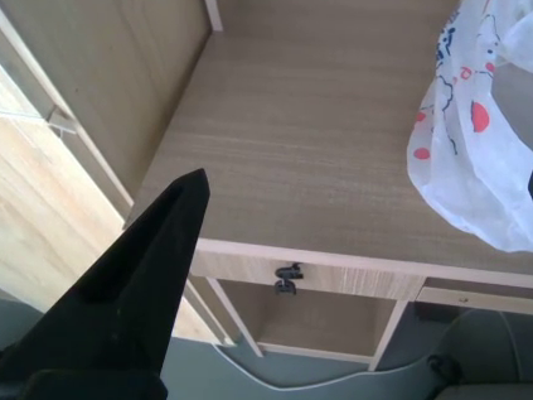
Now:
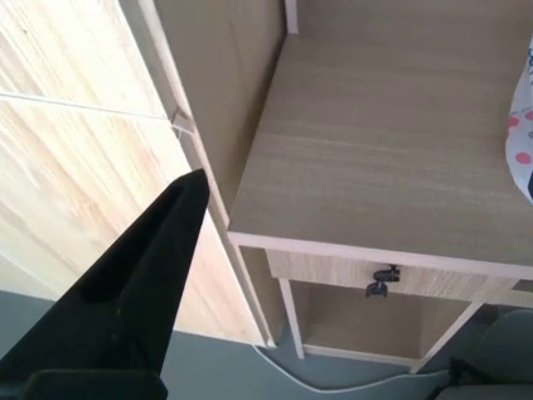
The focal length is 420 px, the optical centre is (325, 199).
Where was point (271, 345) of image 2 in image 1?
[229, 343]
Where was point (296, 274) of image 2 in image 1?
[213, 272]
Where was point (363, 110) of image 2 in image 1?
[277, 107]
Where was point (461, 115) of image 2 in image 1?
[376, 111]
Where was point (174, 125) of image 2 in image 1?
[52, 124]
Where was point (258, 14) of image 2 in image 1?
[168, 12]
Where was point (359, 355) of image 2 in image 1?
[315, 353]
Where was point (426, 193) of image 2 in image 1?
[328, 190]
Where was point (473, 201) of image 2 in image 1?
[374, 197]
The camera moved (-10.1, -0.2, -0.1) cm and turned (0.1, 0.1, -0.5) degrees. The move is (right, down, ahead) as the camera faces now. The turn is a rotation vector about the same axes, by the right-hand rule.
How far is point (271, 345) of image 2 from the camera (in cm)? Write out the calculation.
In image 1: (229, 343)
Lens distortion: small
Without the rotation = (229, 343) rotated by (-0.1, -0.1, 0.5) degrees = (227, 343)
Disparity in x = 227 - 271 = -44 px
Pixels from centre = 227 - 325 = -98 px
Depth = (focal length * move right - pixels from centre * move ahead) / disparity = (420 * (-10.1) - (-98) * (-0.1)) / (-44) = (-4242 - 9.8) / (-44) = -4251.8 / (-44) = 96.6 cm
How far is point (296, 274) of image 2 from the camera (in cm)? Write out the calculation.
In image 1: (213, 272)
Lens distortion: small
Without the rotation = (213, 272) rotated by (-0.1, -0.1, 0.5) degrees = (212, 272)
Disparity in x = 212 - 296 = -84 px
Pixels from centre = 212 - 325 = -113 px
Depth = (focal length * move right - pixels from centre * move ahead) / disparity = (420 * (-10.1) - (-113) * (-0.1)) / (-84) = (-4242 - 11.3) / (-84) = -4253.3 / (-84) = 50.6 cm
